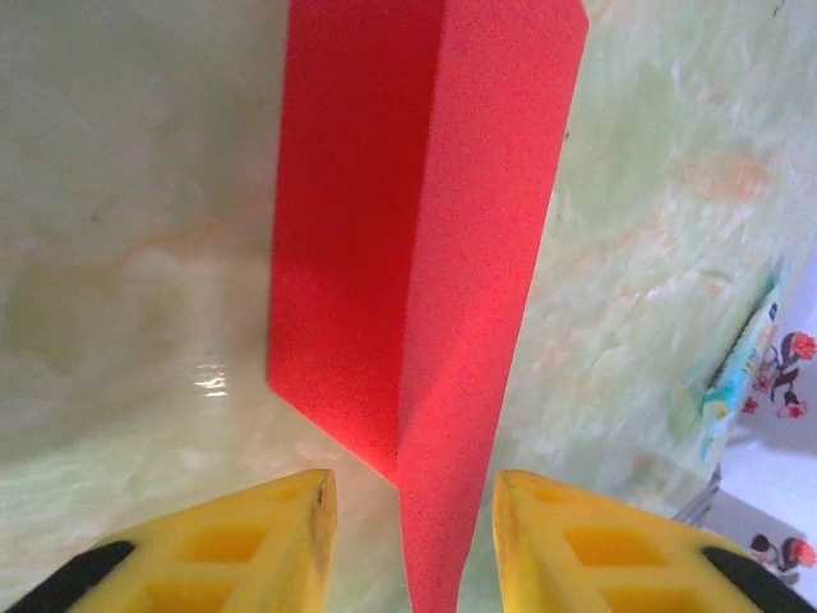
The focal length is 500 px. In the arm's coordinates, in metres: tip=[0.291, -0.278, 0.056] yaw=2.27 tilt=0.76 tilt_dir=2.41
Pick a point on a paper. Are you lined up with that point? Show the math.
Paper: at (383, 230)
Going straight down, the gripper lands at: (359, 421)
Gap right in the image ~ 0.005 m
Gap up in the image ~ 0.042 m
Image right, in the arm's axes = (cos(yaw), sin(yaw)) = (cos(2.27), sin(2.27)) = (-0.644, 0.765)
Image up, in the arm's axes = (-sin(yaw), cos(yaw)) = (-0.765, -0.644)
Move = gap right * image right + gap up * image up = 0.005 * (-0.644, 0.765) + 0.042 * (-0.765, -0.644) = (-0.035, -0.023) m
New position = tip + move = (0.291, -0.278) + (-0.035, -0.023) = (0.256, -0.301) m
Length of the move = sqrt((-0.035)**2 + (-0.023)**2) = 0.042 m
Lined up (within 0.02 m)? 0.042 >= 0.02, so no
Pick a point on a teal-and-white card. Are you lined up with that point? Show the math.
Teal-and-white card: at (738, 370)
Going straight down, the gripper lands at: (359, 421)
Gap right in the image ~ 0.385 m
Gap up in the image ~ -0.146 m (as if seen from straight overhead; perspective puts the point's pixel above the landing spot)
Image right, in the arm's axes = (cos(yaw), sin(yaw)) = (cos(2.27), sin(2.27)) = (-0.644, 0.765)
Image up, in the arm's axes = (-sin(yaw), cos(yaw)) = (-0.765, -0.644)
Move = gap right * image right + gap up * image up = 0.385 * (-0.644, 0.765) + (-0.146) * (-0.765, -0.644) = (-0.136, 0.389) m
New position = tip + move = (0.291, -0.278) + (-0.136, 0.389) = (0.155, 0.111) m
Length of the move = sqrt((-0.136)**2 + 0.389**2) = 0.412 m
Lined up (within 0.02 m)? 0.412 >= 0.02, so no
